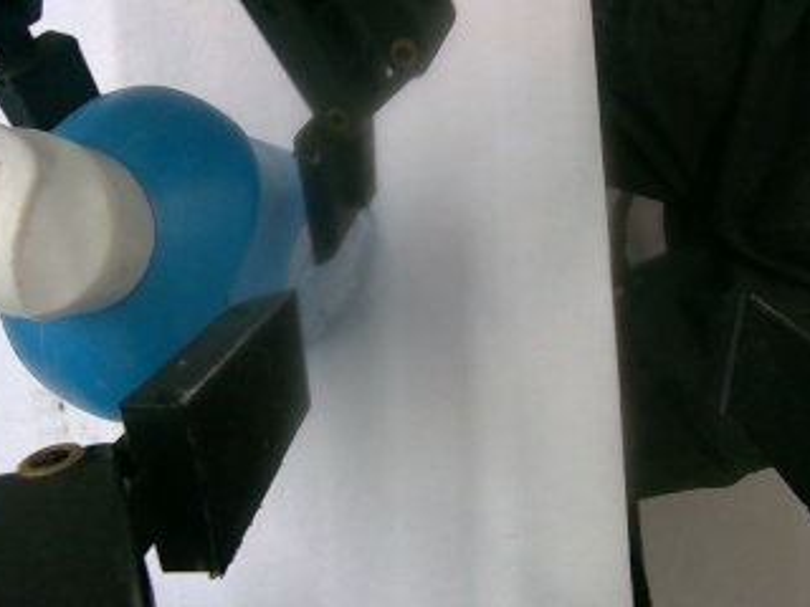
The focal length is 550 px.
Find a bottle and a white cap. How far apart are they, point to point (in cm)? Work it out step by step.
Bottle: at (115, 223), depth ~ 9.6 cm
White cap: at (36, 211), depth ~ 8.5 cm
Gap in the image plane ~ 0.5 cm
Depth gap = 9.6 - 8.5 = 1.1 cm
Total distance = sqrt(gap in the image plane**2 + depth gap**2) = sqrt(0.5**2 + 1.1**2) = 1.2 cm
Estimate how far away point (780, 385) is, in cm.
8.6
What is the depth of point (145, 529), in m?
0.065
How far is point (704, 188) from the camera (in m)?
0.415
